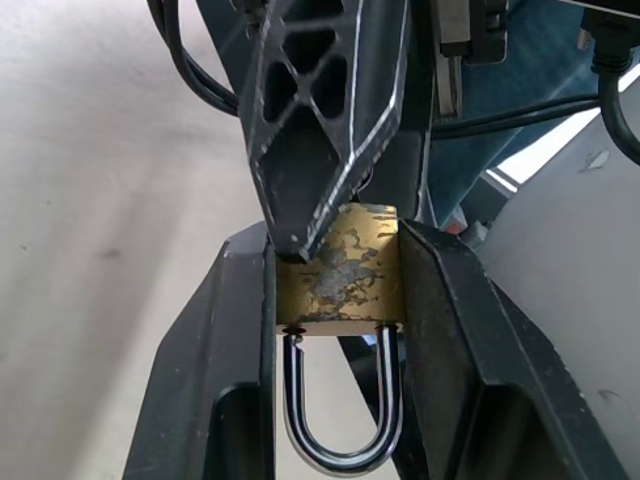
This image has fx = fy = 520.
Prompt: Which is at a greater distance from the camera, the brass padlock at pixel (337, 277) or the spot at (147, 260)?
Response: The spot at (147, 260)

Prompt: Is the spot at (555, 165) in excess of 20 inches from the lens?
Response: Nope

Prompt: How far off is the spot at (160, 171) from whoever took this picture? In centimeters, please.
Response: 23.3 centimeters

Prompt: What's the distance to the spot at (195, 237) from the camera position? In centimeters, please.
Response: 22.4 centimeters

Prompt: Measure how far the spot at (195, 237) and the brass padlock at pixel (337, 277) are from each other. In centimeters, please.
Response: 14.4 centimeters

